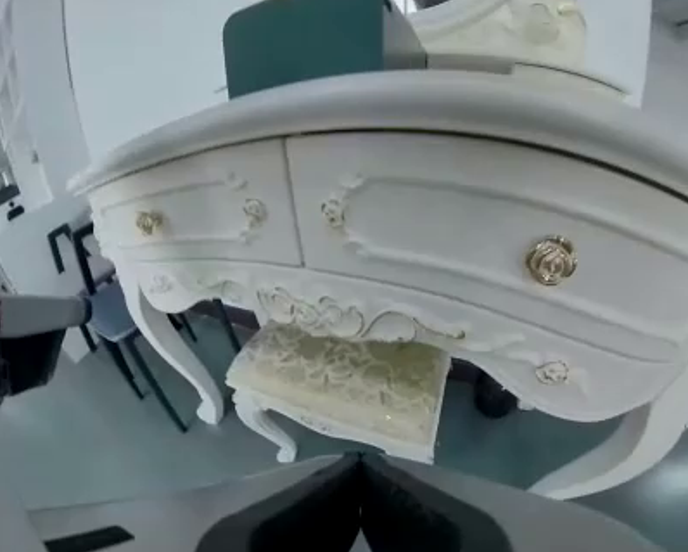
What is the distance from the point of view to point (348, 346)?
40.7cm

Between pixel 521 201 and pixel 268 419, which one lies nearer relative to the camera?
pixel 521 201

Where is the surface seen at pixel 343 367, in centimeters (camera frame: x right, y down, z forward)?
(-0.2, 13.8, 37.5)

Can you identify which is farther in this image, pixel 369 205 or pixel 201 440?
pixel 201 440

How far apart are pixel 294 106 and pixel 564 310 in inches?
9.33

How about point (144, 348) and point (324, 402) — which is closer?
point (324, 402)

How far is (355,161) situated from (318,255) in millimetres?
92

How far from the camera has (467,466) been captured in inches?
22.20

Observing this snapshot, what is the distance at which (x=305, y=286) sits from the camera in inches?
10.60

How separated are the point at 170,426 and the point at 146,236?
73.5 cm

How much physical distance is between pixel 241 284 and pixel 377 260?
0.18 metres

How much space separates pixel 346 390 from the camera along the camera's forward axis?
347 mm

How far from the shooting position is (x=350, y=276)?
0.24m

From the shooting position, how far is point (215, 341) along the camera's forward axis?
1.01m

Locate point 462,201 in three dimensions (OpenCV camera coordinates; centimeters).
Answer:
(7.7, -5.1, 16.3)

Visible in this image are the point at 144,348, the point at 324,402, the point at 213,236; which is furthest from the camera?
the point at 144,348

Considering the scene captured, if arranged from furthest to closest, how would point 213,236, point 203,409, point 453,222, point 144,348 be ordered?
1. point 144,348
2. point 203,409
3. point 213,236
4. point 453,222

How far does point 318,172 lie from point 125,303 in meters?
0.71

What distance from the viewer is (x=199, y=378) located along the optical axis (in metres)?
0.62

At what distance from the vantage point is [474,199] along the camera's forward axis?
0.16m

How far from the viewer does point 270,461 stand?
59.2cm

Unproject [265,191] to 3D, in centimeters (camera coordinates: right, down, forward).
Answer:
(-7.2, -7.9, 23.7)

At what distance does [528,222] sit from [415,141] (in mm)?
88
